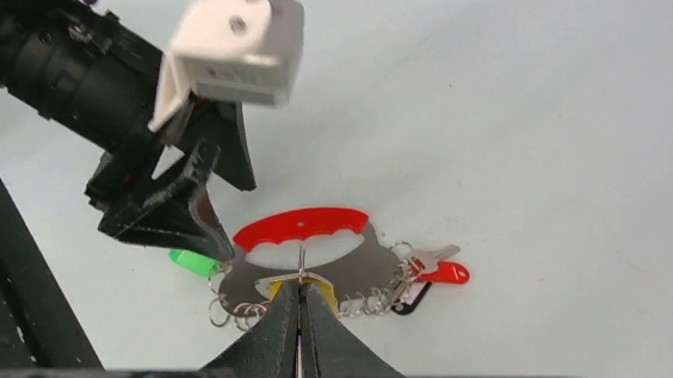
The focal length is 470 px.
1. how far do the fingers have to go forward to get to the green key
Approximately 149 millimetres.
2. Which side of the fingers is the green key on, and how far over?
Approximately 91 millimetres left.
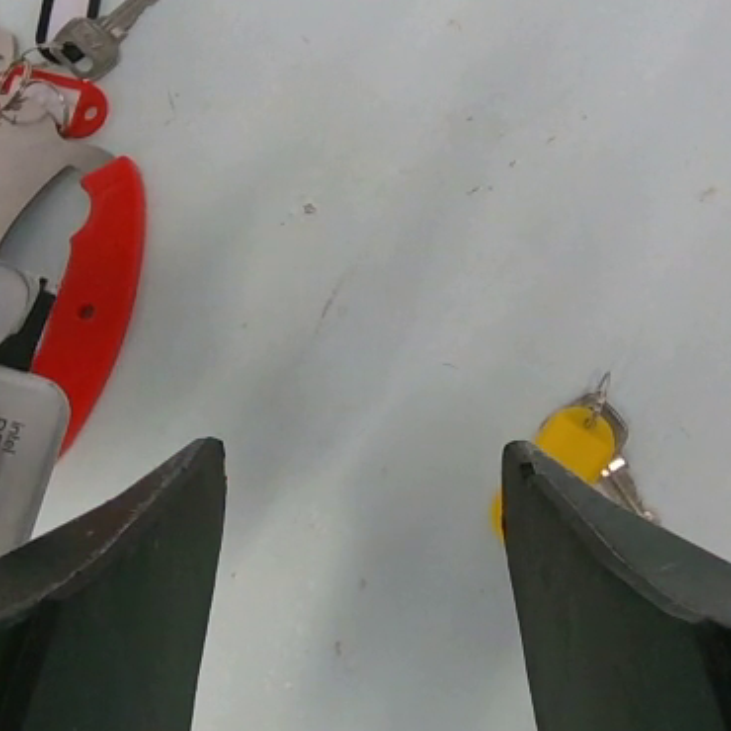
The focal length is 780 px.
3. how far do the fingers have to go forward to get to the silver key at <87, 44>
Approximately 203 millimetres.
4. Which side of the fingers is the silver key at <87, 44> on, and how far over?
Approximately 106 millimetres left.
